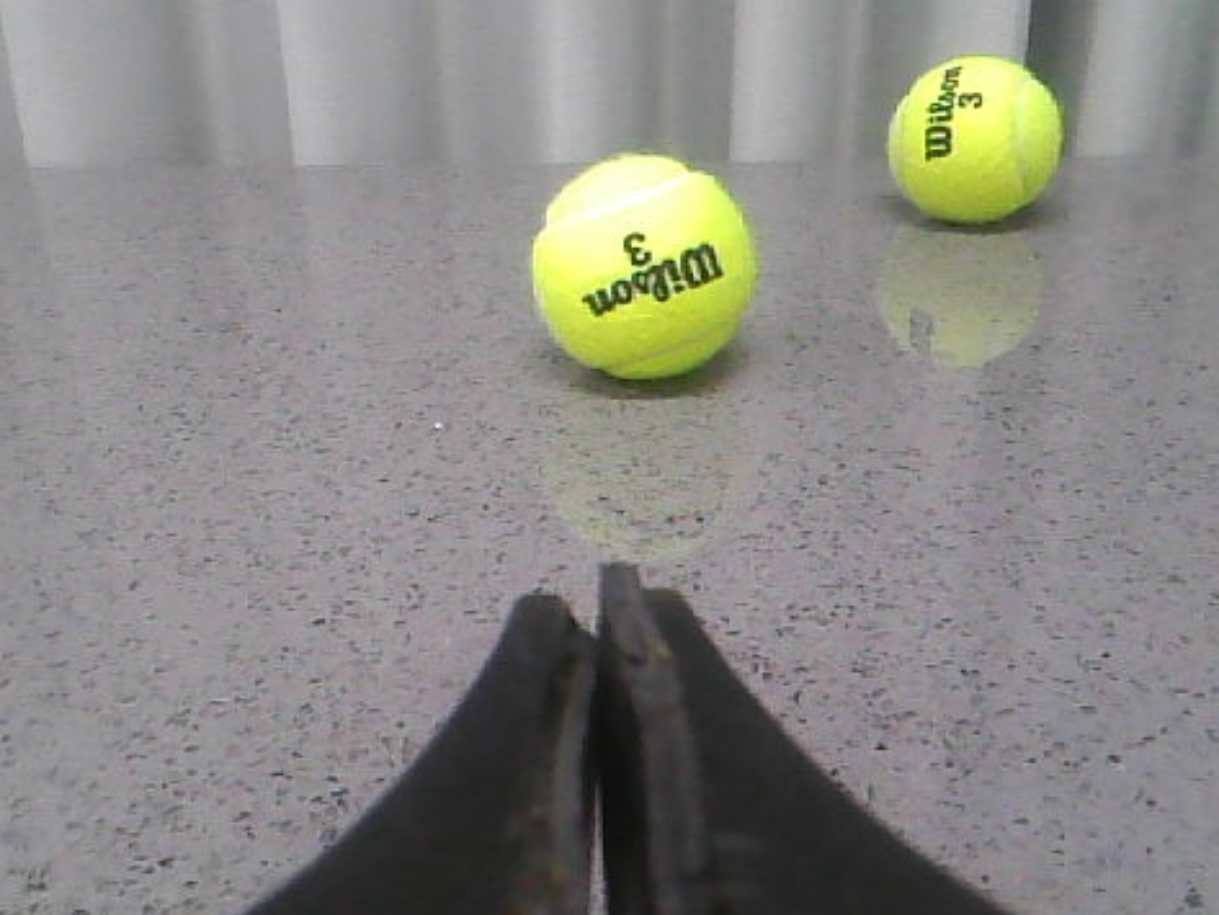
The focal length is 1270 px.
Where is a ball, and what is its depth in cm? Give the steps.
Location: (978, 135)
Edge pixels: (887, 140), (1060, 140)
Apparent size = 1060 - 887 = 173 px
Physical size ≈ 6.6 cm
Depth = focal length * physical size / apparent size = 1270 * 6.6 / 173 = 48.5 cm
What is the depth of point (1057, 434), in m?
0.348
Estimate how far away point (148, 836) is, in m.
0.214
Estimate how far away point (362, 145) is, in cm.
65.9
